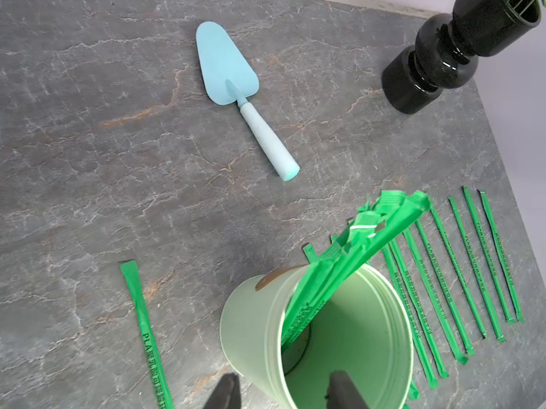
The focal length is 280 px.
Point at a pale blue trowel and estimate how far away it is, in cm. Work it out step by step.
Pixel: (229, 76)
Opposite edges: (196, 34), (295, 175)
Apparent size = √((295 - 196)² + (175 - 34)²) = 172 px
True size ≈ 19.8 cm
Depth = focal length · true size / apparent size = 280 · 19.8 / 172 = 32.2 cm
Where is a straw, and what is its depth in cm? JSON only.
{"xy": [128, 267], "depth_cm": 27.4}
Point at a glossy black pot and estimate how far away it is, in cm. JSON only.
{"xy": [496, 9], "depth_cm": 32.8}
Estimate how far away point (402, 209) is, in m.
0.141
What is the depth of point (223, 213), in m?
0.326
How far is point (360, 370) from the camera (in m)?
0.221
